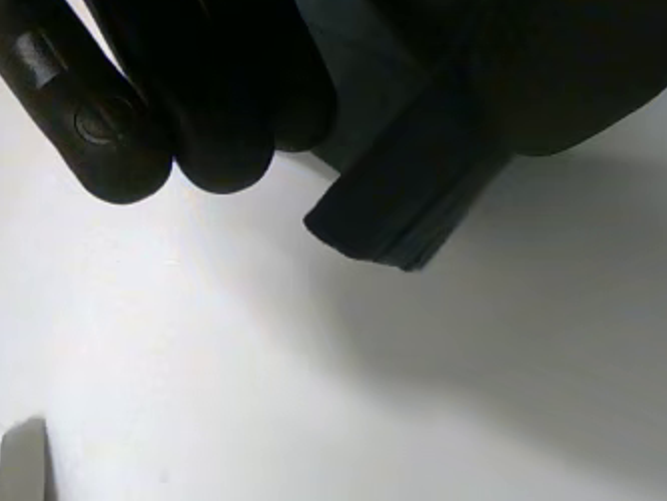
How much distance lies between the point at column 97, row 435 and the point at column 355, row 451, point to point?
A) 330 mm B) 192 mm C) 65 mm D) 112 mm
D) 112 mm

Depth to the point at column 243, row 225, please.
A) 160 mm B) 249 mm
B) 249 mm

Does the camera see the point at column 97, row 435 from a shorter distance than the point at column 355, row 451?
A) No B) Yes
A) No

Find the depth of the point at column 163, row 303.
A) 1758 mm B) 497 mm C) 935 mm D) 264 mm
D) 264 mm

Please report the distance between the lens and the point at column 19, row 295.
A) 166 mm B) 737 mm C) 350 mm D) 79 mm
C) 350 mm

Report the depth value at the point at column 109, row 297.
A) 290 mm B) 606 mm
A) 290 mm

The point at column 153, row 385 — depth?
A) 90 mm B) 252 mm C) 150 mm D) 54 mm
B) 252 mm

